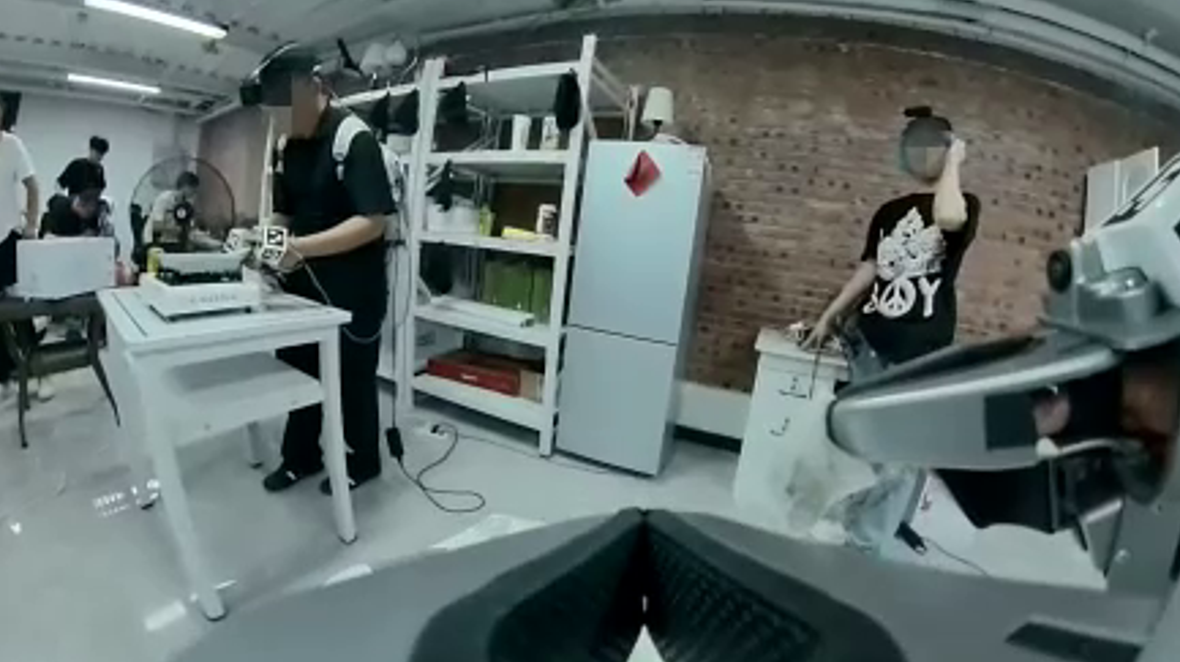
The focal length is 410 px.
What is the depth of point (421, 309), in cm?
214.9
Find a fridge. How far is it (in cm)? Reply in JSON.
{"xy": [641, 235], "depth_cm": 172.6}
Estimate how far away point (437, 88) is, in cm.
197.5
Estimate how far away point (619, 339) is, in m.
1.80
